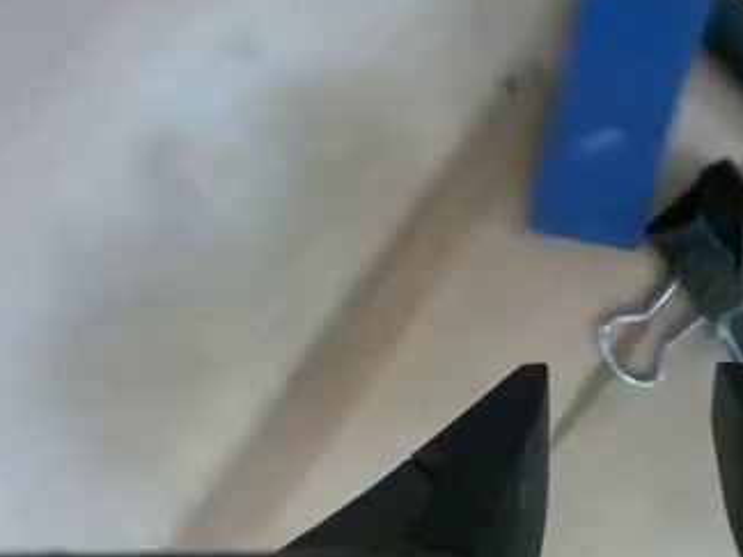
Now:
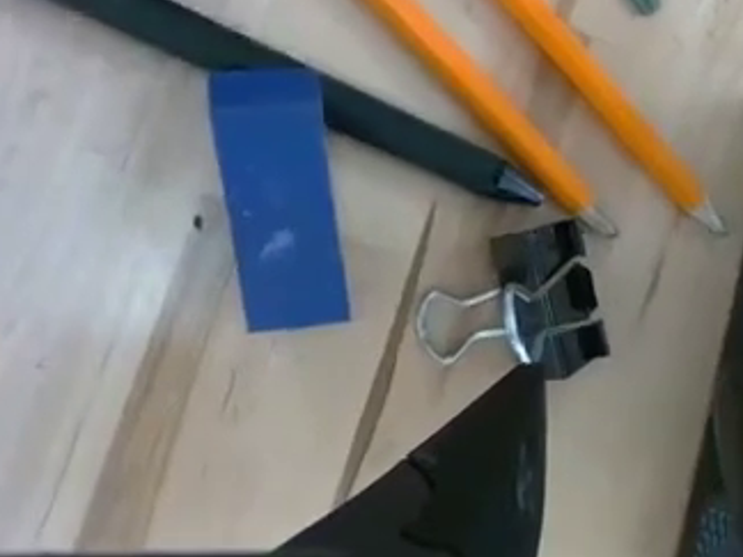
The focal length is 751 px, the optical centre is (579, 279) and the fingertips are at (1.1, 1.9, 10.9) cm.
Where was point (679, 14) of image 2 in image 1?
out of view
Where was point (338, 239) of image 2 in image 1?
[659, 159]
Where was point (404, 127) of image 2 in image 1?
out of view
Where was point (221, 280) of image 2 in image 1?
[510, 159]
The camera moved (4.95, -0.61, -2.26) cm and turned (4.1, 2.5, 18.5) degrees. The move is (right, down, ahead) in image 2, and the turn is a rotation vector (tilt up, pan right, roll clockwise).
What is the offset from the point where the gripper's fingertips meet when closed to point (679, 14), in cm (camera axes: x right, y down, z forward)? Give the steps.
In image 1: out of view, so can't triangulate
Estimated depth ≈ 18.3 cm
Right of the camera = (x − centre x) × depth ÷ focal length = (679 − 579) × 18.3 ÷ 751 = 2.4 cm
Down from the camera = (y − centre y) × depth ÷ focal length = (14 − 279) × 18.3 ÷ 751 = -6.5 cm
Offset = (right, down, depth) − fingertips = (2.4, -6.5, 18.3) − (1.1, 1.9, 10.9) = (1.3, -8.4, 7.4) cm
Is that point where the fingertips would close? no
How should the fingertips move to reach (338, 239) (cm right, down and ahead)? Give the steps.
In image 1: (659, 159)
Lens distortion: small
With the camera's turn undone = (659, 159) rotated by (-4.1, -2.5, -18.5) degrees = (593, 199)
Shift in x = 593 − 338 = 255 px
Pixels from centre = 593 − 579 = 14 px
Depth = (focal length × move right − pixels from centre × move ahead) ÷ shift = (751 × 4.95 − 14 × (-2.26)) ÷ 255 = (3717.45 − (-31.64)) ÷ 255 = 3749.09 ÷ 255 = 14.7 cm
Right of the camera = (x − centre x) × depth ÷ focal length = (338 − 579) × 14.7 ÷ 751 = -4.7 cm
Down from the camera = (y − centre y) × depth ÷ focal length = (239 − 279) × 14.7 ÷ 751 = -0.8 cm
Offset = (right, down, depth) − fingertips = (-4.7, -0.8, 14.7) − (1.1, 1.9, 10.9) = (-5.8, -2.7, 3.8) cm
Is that point where the fingertips would close? no
